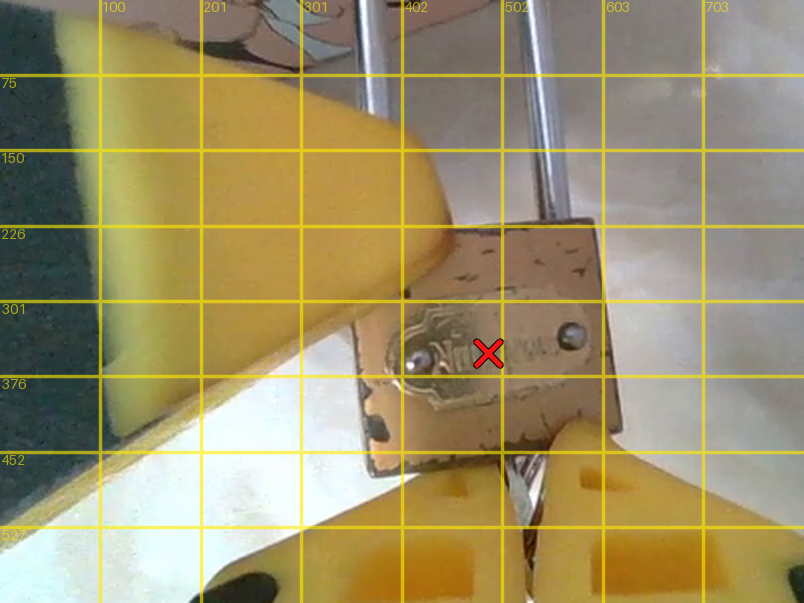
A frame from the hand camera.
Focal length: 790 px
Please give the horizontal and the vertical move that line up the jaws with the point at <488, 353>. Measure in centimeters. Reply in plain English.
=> About 0.4 centimeters left and 1.8 centimeters up.
